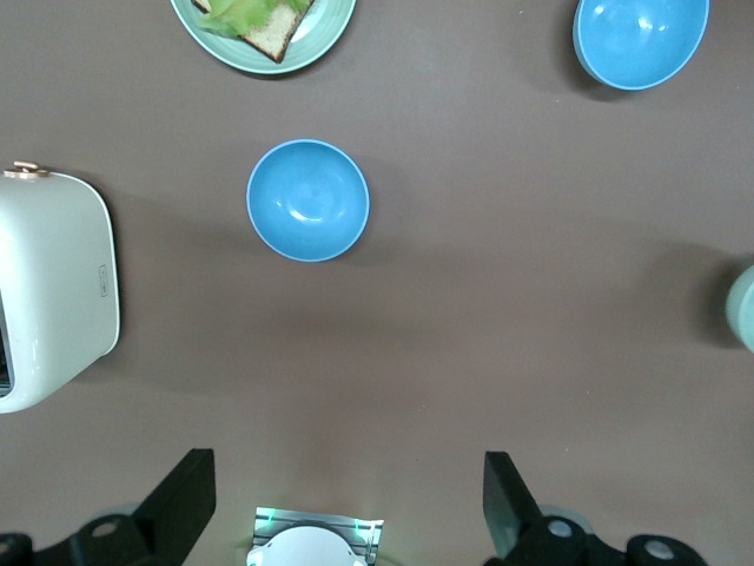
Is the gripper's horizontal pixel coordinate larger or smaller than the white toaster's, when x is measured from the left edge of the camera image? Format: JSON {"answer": "larger"}
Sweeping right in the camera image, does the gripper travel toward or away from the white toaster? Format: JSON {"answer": "away from"}
